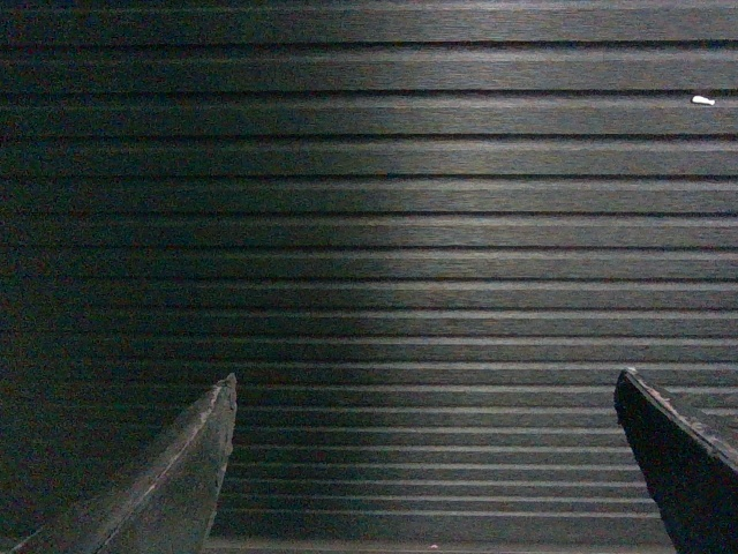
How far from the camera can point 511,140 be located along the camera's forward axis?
0.867 feet

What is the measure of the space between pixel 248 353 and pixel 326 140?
172 millimetres

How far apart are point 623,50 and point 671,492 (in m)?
0.240

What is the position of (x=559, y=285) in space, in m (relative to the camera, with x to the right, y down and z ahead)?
(0.124, 0.000, 0.316)

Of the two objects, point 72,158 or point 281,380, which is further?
point 281,380

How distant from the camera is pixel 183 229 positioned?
29.6cm

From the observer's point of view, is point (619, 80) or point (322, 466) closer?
point (619, 80)

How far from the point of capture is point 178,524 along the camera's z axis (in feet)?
0.255

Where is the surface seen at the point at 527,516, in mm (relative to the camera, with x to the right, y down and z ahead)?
(140, 216, 431)

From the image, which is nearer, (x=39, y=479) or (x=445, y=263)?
(x=445, y=263)

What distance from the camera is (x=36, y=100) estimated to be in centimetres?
25.9

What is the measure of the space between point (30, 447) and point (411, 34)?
1.456 ft

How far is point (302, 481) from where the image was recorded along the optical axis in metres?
0.421

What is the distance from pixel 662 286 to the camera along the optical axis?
0.314m

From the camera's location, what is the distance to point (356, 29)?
237mm

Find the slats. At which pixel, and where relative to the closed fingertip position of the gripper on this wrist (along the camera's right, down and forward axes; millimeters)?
(381, 231), offset (-7, -58, 194)

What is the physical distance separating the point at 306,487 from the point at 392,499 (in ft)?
0.263

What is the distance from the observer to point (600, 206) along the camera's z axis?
11.15 inches
